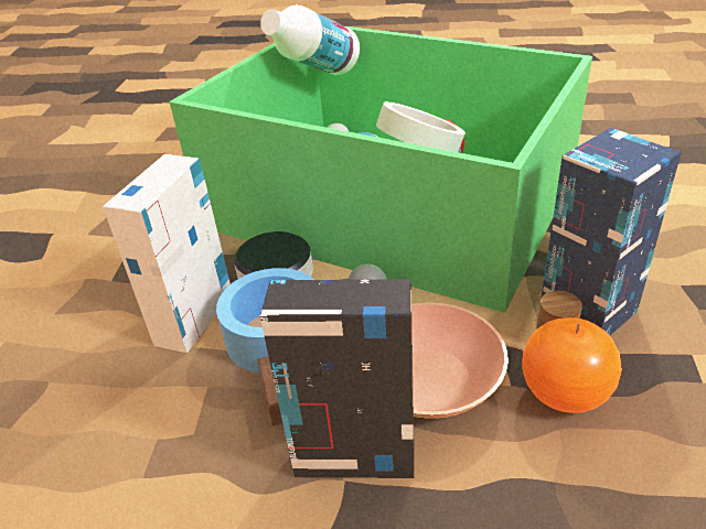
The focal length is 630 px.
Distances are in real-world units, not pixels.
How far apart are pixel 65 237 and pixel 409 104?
49.2 centimetres

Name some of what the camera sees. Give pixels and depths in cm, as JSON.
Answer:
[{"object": "bottle", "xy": [311, 39], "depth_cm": 79.0}, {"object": "box", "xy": [170, 249], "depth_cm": 58.8}]

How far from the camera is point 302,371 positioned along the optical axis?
440mm

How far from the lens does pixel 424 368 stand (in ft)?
1.96

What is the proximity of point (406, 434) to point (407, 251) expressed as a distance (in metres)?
0.24

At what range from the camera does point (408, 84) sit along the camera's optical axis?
34.97 inches

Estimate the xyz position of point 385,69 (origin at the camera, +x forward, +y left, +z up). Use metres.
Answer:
(0.893, -0.046, 0.275)

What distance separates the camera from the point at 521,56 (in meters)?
0.79

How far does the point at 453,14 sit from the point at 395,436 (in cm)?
123.4

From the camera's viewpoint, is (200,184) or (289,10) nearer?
(200,184)

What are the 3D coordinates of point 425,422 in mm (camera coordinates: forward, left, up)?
(552, -63, -138)

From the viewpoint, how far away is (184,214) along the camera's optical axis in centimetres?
60.1

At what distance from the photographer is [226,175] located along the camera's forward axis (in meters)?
0.74

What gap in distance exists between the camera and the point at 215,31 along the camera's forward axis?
57.53 inches

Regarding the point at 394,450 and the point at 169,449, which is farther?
the point at 169,449

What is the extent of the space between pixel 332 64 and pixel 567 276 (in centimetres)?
44.5

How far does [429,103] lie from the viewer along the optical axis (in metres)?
0.89
